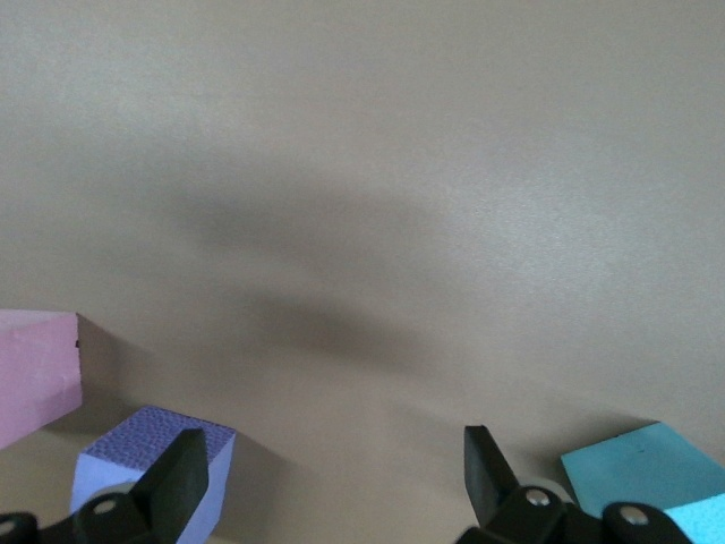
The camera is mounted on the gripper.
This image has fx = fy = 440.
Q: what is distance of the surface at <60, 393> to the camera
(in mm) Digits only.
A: 255
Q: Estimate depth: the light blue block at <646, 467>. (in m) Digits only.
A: 0.214
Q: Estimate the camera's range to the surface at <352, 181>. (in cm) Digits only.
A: 24.1
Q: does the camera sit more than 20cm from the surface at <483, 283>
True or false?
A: true
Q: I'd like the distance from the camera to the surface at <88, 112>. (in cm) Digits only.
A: 24.9
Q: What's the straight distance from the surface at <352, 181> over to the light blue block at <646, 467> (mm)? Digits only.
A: 208
